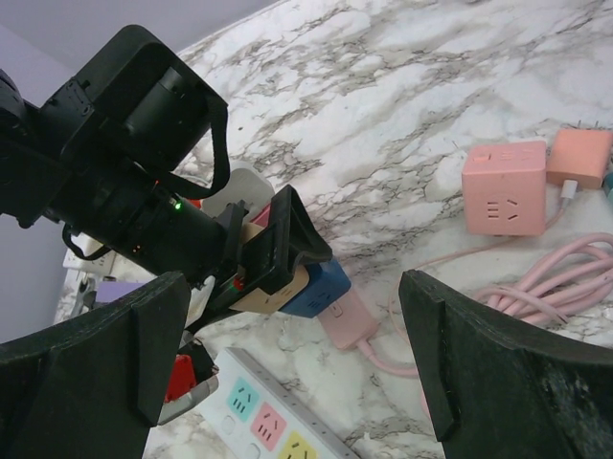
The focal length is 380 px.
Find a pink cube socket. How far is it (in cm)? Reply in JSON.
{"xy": [503, 176], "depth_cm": 28.6}
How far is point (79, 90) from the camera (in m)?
0.209
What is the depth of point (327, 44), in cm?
54.4
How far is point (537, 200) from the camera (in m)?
0.284
